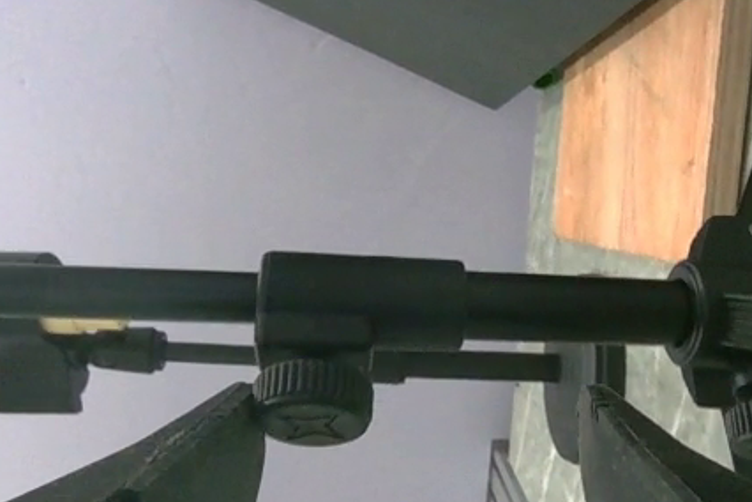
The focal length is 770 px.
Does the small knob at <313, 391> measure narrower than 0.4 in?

no

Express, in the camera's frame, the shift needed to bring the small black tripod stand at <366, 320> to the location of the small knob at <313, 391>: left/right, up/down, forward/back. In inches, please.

0.3 in left / 0.5 in down / 0.3 in back

